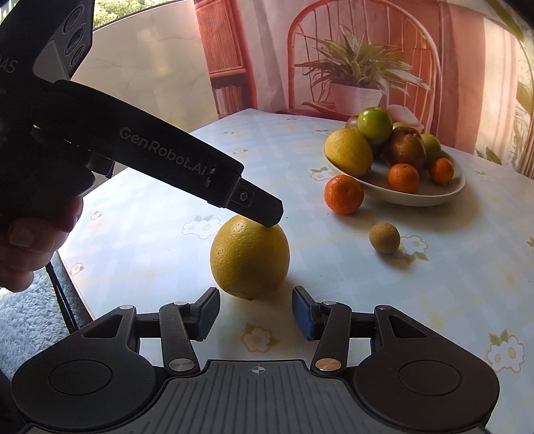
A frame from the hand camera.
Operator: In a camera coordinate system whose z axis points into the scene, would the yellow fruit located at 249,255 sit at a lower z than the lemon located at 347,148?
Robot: Yes
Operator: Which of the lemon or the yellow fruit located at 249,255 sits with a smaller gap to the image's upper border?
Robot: The lemon
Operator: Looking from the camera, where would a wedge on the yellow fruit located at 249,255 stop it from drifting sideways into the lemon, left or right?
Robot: Right
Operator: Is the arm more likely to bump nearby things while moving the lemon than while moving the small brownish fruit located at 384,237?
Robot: Yes
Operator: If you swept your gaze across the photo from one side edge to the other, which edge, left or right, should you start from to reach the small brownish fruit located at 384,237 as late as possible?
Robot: Left
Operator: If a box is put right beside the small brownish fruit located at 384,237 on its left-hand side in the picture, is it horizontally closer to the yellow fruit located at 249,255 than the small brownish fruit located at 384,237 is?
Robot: Yes
